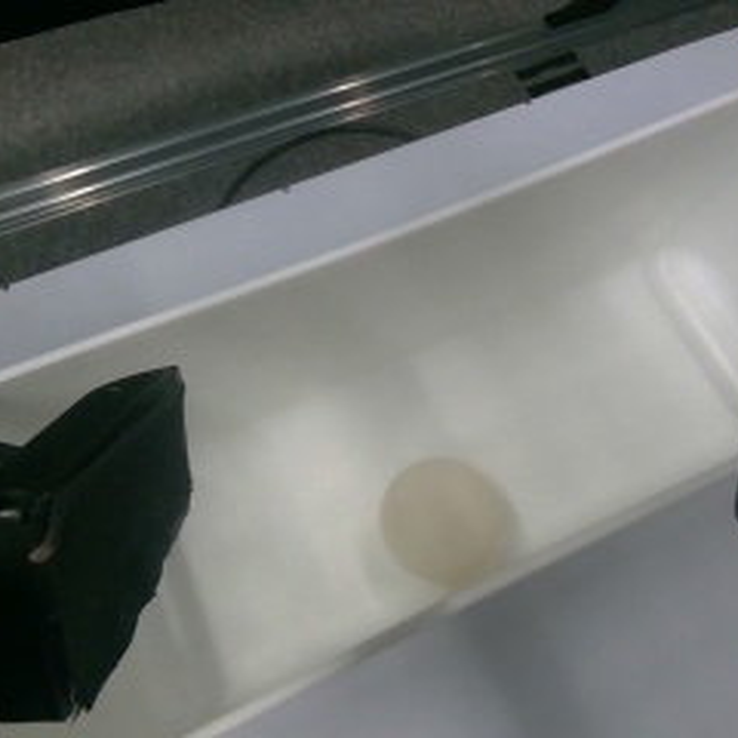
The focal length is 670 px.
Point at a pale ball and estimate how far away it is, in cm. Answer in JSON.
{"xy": [447, 518], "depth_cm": 24.4}
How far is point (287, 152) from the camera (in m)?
1.183
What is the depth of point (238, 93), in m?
1.208
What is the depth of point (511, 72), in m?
1.237
